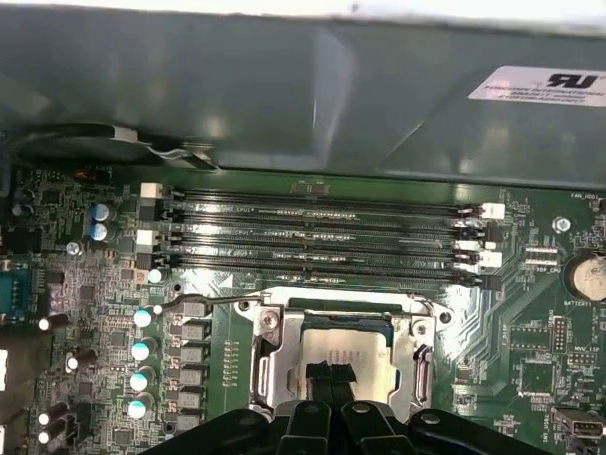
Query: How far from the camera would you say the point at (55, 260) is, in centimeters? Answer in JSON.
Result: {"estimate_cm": 18.9}
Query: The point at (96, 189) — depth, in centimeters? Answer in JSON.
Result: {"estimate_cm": 18.9}
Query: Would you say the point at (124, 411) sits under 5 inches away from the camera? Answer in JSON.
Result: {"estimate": false}
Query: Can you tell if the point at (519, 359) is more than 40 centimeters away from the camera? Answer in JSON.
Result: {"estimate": false}
